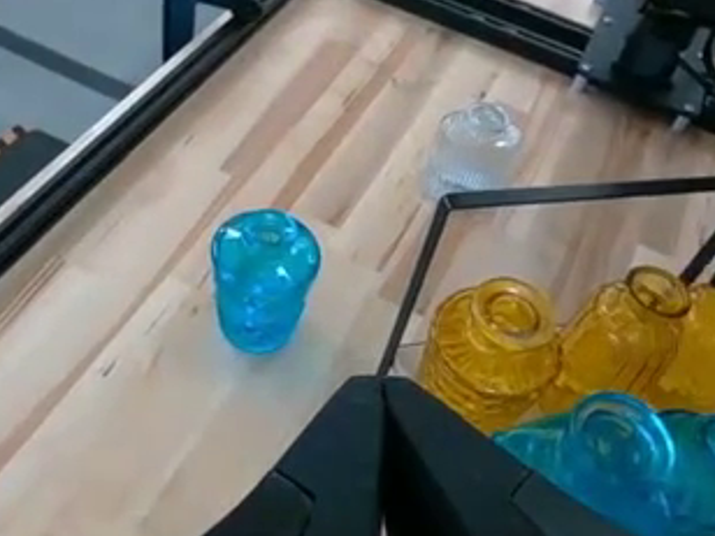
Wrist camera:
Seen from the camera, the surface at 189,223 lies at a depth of 23 inches.
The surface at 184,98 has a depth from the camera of 26 inches.
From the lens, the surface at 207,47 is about 28 inches away.
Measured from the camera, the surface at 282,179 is 25 inches away.
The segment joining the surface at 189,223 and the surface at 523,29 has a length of 18 inches.
